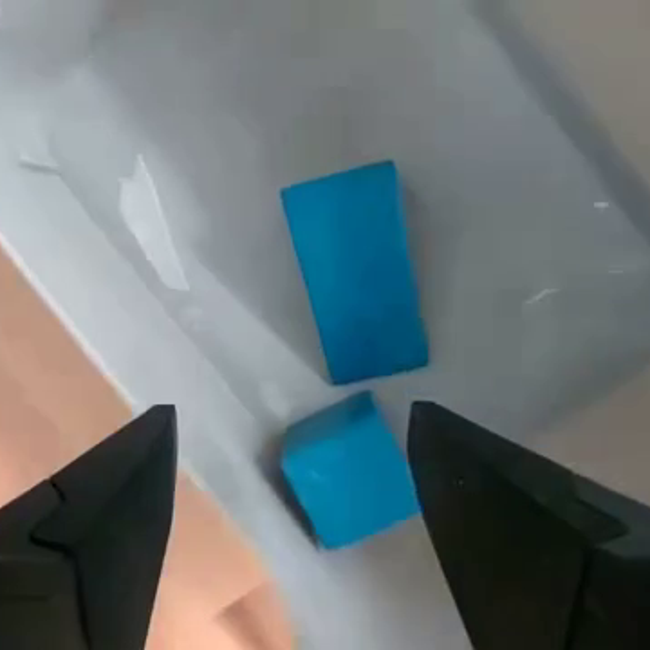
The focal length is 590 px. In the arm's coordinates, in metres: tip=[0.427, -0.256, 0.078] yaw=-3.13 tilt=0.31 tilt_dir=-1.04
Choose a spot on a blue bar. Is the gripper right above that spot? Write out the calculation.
Blue bar: at (356, 271)
Spot straight below the gripper: (316, 363)
Offset right in the picture ≈ 0.011 m
Offset up in the picture ≈ 0.029 m
Picture right, in the arm's axes = (cos(yaw), sin(yaw)) = (cos(-3.13), sin(-3.13)) = (-1.000, -0.012)
Picture up, in the arm's axes = (-sin(yaw), cos(yaw)) = (0.012, -1.000)
Move = offset right * picture right + offset up * picture up = 0.011 * (-1.000, -0.012) + 0.029 * (0.012, -1.000) = (-0.011, -0.029) m
Goal = tip + move = (0.427, -0.256) + (-0.011, -0.029) = (0.416, -0.285) m
Length of the move = sqrt((-0.011)^2 + (-0.029)^2) = 0.031 m
Lined up (within 0.02 m)? 0.031 >= 0.02, so no
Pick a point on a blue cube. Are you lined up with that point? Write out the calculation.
Blue cube: at (347, 477)
Spot straight below the gripper: (316, 363)
Offset right in the picture ≈ 0.010 m
Offset up in the picture ≈ -0.025 m
Picture right, in the arm's axes = (cos(yaw), sin(yaw)) = (cos(-3.13), sin(-3.13)) = (-1.000, -0.012)
Picture up, in the arm's axes = (-sin(yaw), cos(yaw)) = (0.012, -1.000)
Move = offset right * picture right + offset up * picture up = 0.010 * (-1.000, -0.012) + (-0.025) * (0.012, -1.000) = (-0.010, 0.025) m
Goal = tip + move = (0.427, -0.256) + (-0.010, 0.025) = (0.417, -0.231) m
Length of the move = sqrt((-0.010)^2 + 0.025^2) = 0.027 m
Lined up (within 0.02 m)? 0.027 >= 0.02, so no
